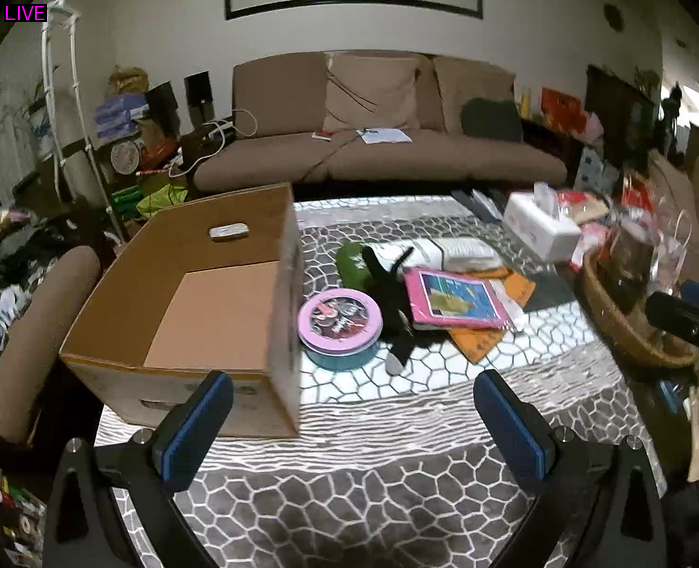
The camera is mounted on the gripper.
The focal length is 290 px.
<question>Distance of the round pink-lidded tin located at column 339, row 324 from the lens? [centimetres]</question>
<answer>36.1 centimetres.</answer>
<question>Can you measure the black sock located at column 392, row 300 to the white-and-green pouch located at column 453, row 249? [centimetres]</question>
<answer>15.8 centimetres.</answer>
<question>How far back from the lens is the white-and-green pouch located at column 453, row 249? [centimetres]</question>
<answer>45.7 centimetres.</answer>
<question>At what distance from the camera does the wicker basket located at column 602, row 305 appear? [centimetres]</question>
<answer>34.1 centimetres.</answer>
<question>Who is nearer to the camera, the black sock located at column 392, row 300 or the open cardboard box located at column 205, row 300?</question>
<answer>The black sock.</answer>
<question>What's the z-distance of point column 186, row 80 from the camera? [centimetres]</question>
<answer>124.1 centimetres.</answer>
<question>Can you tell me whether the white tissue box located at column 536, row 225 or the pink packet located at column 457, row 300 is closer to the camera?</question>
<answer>The pink packet.</answer>
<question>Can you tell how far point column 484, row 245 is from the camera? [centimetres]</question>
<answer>47.9 centimetres.</answer>
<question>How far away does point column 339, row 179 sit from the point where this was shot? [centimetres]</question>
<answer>112.1 centimetres.</answer>
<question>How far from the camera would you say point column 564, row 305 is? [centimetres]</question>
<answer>42.1 centimetres.</answer>
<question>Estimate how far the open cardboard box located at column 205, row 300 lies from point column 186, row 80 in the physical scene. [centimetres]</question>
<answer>168.9 centimetres.</answer>
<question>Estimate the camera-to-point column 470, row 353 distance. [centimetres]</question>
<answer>35.8 centimetres.</answer>
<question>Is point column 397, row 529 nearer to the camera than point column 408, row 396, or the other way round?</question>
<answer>Point column 397, row 529.</answer>
